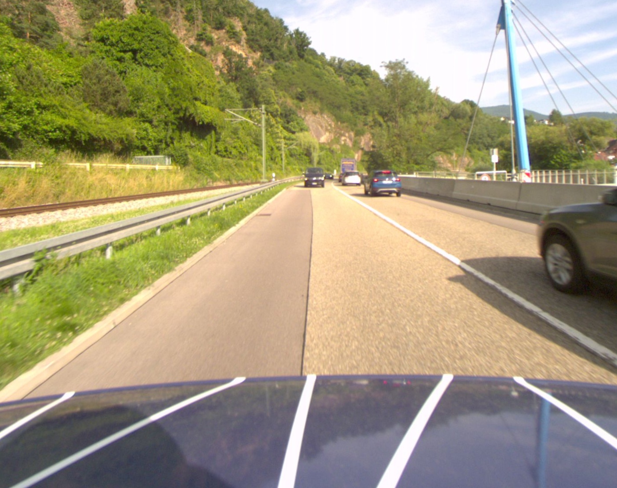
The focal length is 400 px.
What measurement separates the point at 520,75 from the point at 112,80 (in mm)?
31465

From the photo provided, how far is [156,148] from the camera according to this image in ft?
123

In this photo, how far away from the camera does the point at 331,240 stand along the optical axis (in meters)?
9.79

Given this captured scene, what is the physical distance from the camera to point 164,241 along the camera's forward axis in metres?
8.30

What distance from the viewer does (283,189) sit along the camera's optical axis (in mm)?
31464

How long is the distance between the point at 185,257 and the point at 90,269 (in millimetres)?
1577

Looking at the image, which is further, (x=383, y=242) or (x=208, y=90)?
(x=208, y=90)

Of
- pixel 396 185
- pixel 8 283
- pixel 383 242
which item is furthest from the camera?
pixel 396 185

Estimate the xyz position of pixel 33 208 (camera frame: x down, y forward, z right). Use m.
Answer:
(-1.59, 17.76, -12.02)

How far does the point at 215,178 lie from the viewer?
136 feet

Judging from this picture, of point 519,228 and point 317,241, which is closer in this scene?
point 317,241

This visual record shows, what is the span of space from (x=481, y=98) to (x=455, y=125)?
15.3 m

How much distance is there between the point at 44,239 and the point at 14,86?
2268 centimetres

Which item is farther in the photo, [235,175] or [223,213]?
[235,175]

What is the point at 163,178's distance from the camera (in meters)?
30.9

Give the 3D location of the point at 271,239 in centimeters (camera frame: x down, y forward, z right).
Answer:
(-13, 1002, -89)

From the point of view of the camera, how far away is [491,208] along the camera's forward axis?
46.8 feet

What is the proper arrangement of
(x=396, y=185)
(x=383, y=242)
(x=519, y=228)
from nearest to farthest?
(x=383, y=242)
(x=519, y=228)
(x=396, y=185)

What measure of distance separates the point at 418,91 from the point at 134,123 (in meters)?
30.2

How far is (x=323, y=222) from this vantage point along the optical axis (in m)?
13.1

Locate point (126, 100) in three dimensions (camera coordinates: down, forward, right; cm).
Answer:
(-1194, 3238, -1520)

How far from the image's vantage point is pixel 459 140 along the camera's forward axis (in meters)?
43.3

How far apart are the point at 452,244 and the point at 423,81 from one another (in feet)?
156
